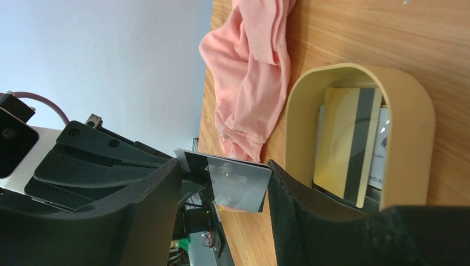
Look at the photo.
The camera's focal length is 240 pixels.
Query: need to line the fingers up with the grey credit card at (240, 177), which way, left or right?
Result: Right.
